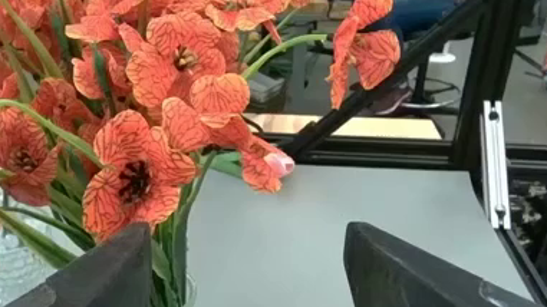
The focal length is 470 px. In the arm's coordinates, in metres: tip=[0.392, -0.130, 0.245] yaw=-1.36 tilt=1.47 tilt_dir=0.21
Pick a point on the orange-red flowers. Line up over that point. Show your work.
Orange-red flowers: pixel (131, 118)
Spot straight below the gripper: below the picture
Error right in the picture ≈ -0.030 m
Error up in the picture ≈ 0.024 m
Picture right, in the arm's axes = (cos(yaw), sin(yaw)) = (cos(-1.36), sin(-1.36)) = (0.209, -0.978)
Picture up, in the arm's axes = (-sin(yaw), cos(yaw)) = (0.978, 0.209)
Move = error right * picture right + error up * picture up = -0.030 * (0.209, -0.978) + 0.024 * (0.978, 0.209) = (0.017, 0.034) m
Target = tip + move = (0.392, -0.130) + (0.017, 0.034) = (0.409, -0.096) m
Distance to move = sqrt(0.017^2 + 0.034^2) = 0.038 m
Lined up to begin with (within 0.02 m)? 0.038 >= 0.02, so no
